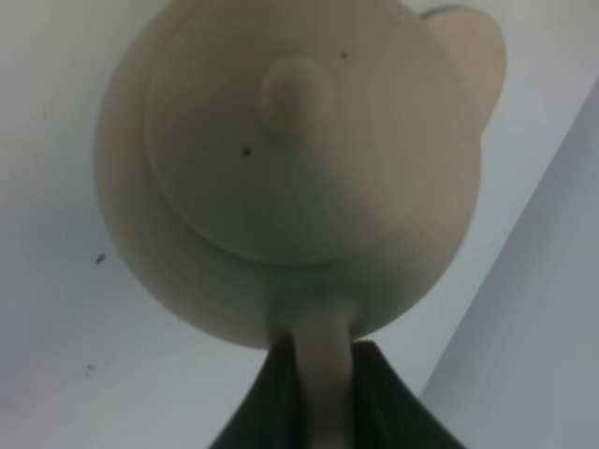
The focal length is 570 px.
What is the distance between the camera and the surface at (481, 206)? Use a full sentence.
=> The camera sees the surface at (481, 206) at a depth of 404 mm.
camera distance: the surface at (532, 206) less than the surface at (100, 349)? (yes/no)
=> no
Could you estimate how far the surface at (75, 276) is from the camera? Tell me briefly.
=> The depth of the surface at (75, 276) is 237 mm.
Estimate the true distance between the surface at (532, 206) and the surface at (75, 276). Use a full sentence.
=> Between the surface at (532, 206) and the surface at (75, 276), the distance is 363 mm.
distance from camera to the surface at (131, 416)? Use a full sentence.
=> Along the camera's viewing axis, the surface at (131, 416) is 303 mm out.
How far does the camera sit from the surface at (430, 298)? Use a full sentence.
=> By my estimate, the surface at (430, 298) is 440 mm from the camera.
Let me know the depth of the surface at (14, 107). Use a full sentence.
=> The surface at (14, 107) appears at a camera distance of 189 mm.
